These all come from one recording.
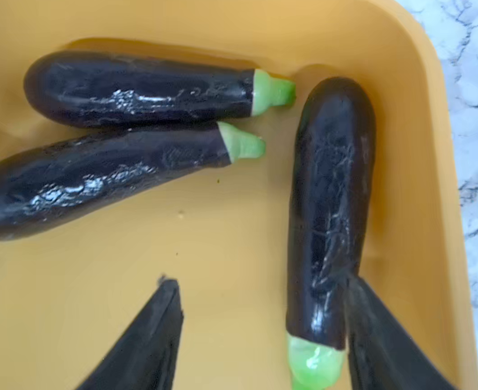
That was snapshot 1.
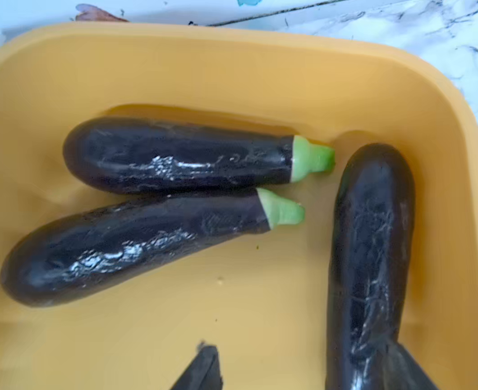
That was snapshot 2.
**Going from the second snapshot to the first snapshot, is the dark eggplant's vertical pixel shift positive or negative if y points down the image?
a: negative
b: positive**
a: negative

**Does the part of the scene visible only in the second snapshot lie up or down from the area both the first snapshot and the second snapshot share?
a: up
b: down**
a: up

